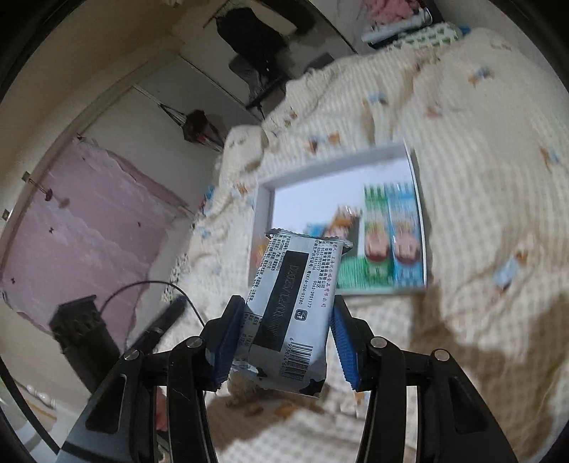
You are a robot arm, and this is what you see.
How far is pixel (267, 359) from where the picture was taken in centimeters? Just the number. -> 9.6
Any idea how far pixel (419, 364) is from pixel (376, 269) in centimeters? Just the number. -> 17.8
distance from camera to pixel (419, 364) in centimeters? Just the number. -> 6.2
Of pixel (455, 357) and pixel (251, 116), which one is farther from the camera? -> pixel (251, 116)
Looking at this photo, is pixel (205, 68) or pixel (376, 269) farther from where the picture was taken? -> pixel (205, 68)
